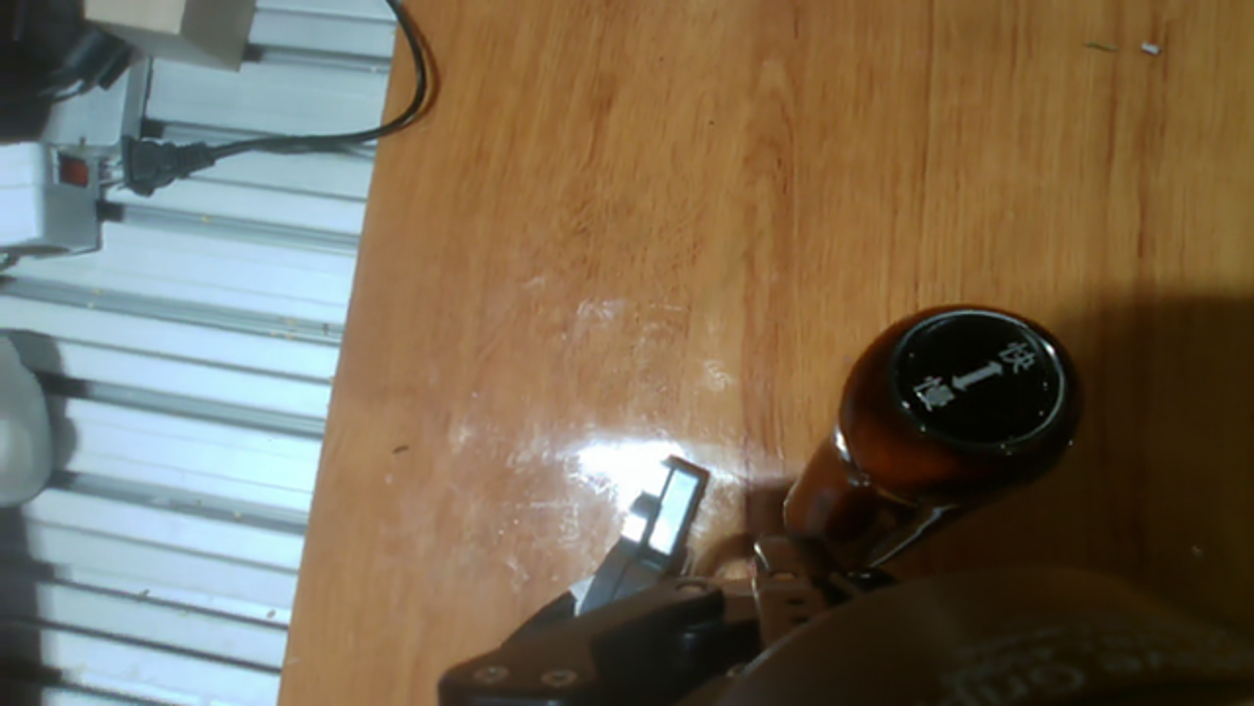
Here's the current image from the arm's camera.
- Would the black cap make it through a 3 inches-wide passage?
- yes
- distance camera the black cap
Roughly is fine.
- about 7 inches
